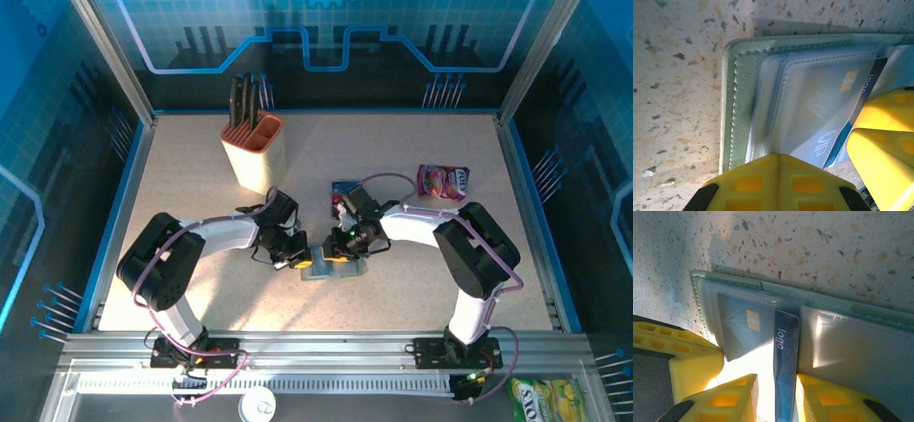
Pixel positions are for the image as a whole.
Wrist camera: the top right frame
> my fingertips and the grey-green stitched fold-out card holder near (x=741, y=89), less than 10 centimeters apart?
yes
